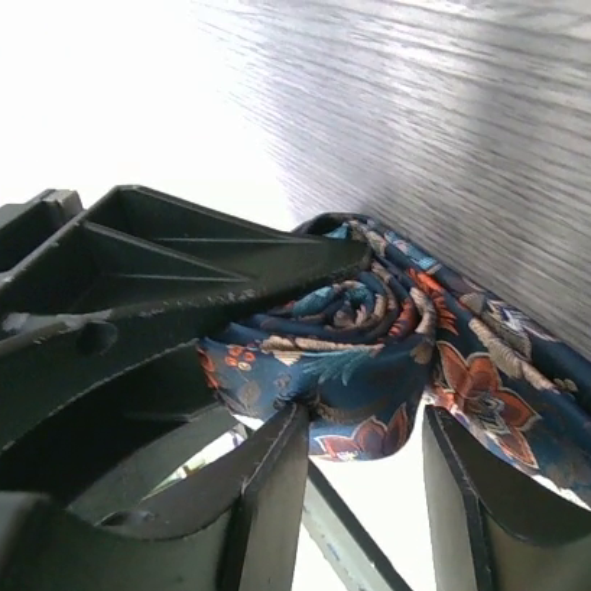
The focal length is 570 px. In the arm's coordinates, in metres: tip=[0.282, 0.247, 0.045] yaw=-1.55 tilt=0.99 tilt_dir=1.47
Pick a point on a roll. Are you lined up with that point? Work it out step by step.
Roll: pixel (372, 325)
Going straight down, the gripper lands at: (362, 414)
Error right in the picture: about -0.009 m
Error up in the picture: about 0.021 m
Picture right, in the arm's axes = (cos(yaw), sin(yaw)) = (cos(-1.55), sin(-1.55)) = (0.021, -1.000)
Picture up, in the arm's axes = (-sin(yaw), cos(yaw)) = (1.000, 0.021)
Move = error right * picture right + error up * picture up = -0.009 * (0.021, -1.000) + 0.021 * (1.000, 0.021) = (0.021, 0.009) m
Goal = tip + move = (0.282, 0.247) + (0.021, 0.009) = (0.303, 0.256) m
Length of the move = sqrt(0.021^2 + 0.009^2) = 0.023 m
Lined up (within 0.02 m)? 0.023 >= 0.02, so no
